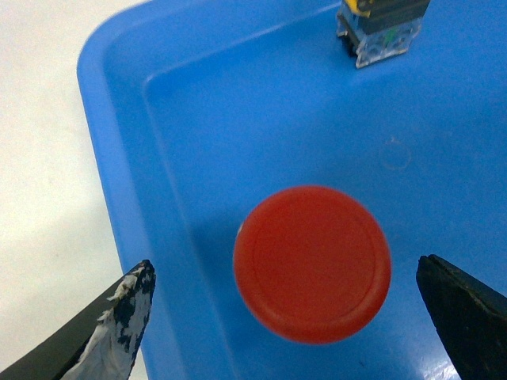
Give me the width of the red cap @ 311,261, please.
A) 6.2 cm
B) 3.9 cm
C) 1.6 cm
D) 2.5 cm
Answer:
B
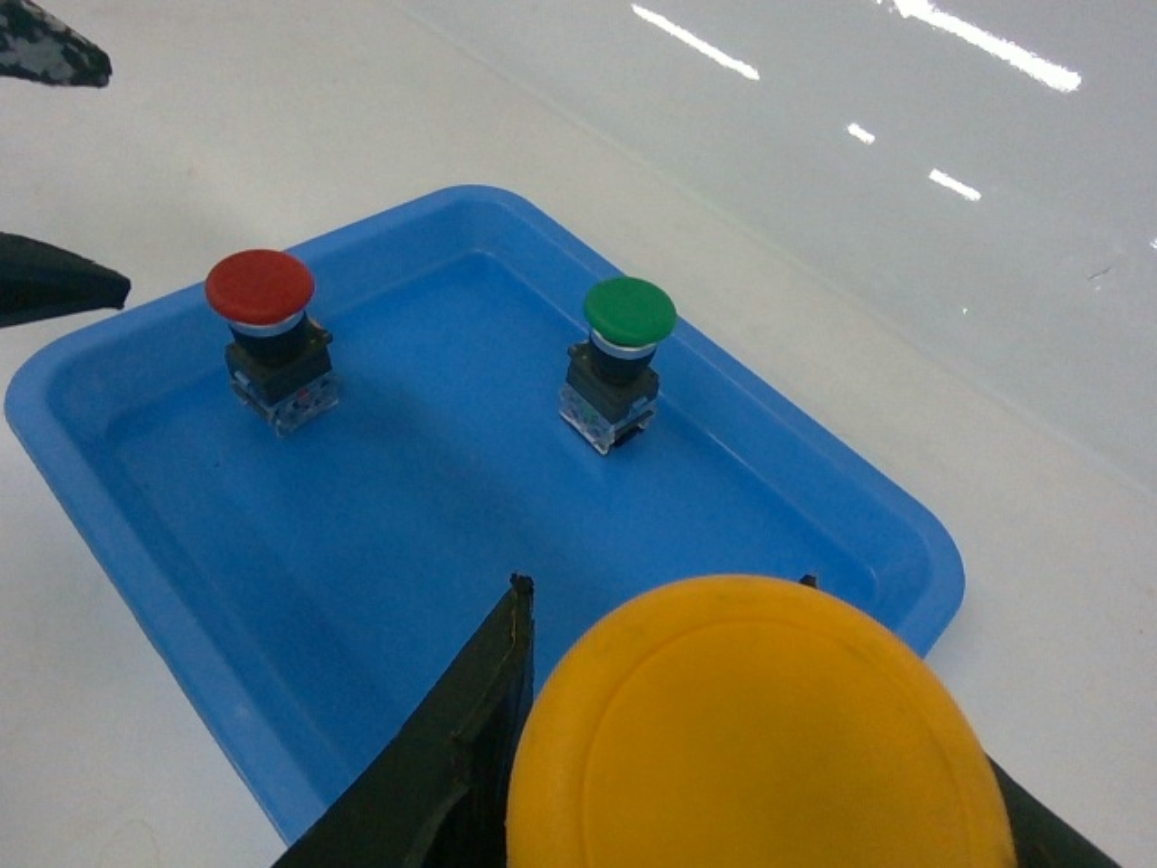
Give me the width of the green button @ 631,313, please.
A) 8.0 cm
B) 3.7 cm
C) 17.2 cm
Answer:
B
